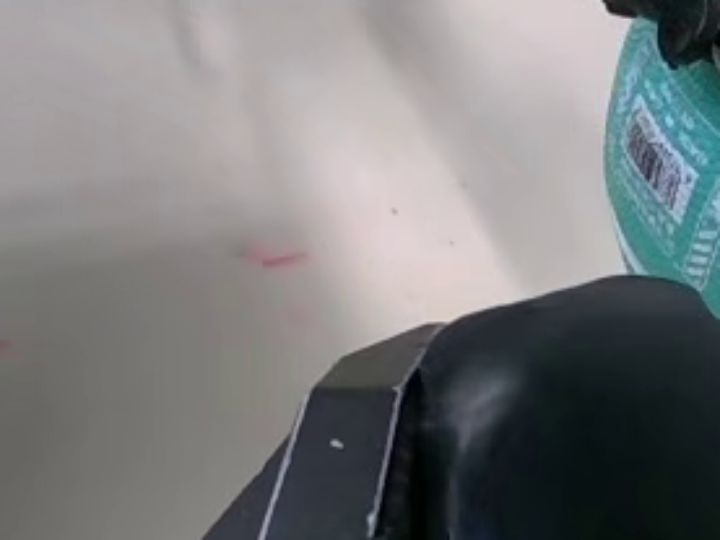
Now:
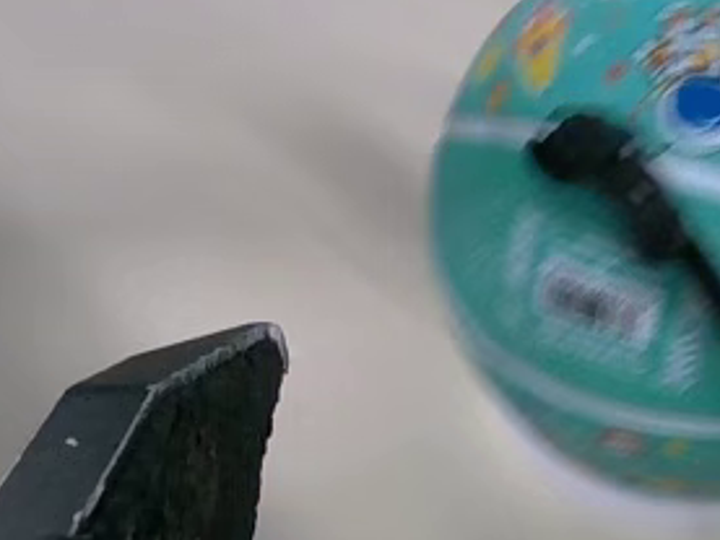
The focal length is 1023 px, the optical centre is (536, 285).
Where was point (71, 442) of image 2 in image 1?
on the gripper
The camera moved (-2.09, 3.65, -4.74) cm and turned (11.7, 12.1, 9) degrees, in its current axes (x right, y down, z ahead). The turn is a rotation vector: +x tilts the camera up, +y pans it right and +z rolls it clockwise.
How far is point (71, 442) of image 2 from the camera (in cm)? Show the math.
In image 1: it moves with the camera, so can't triangulate
Depth ≈ 6.8 cm
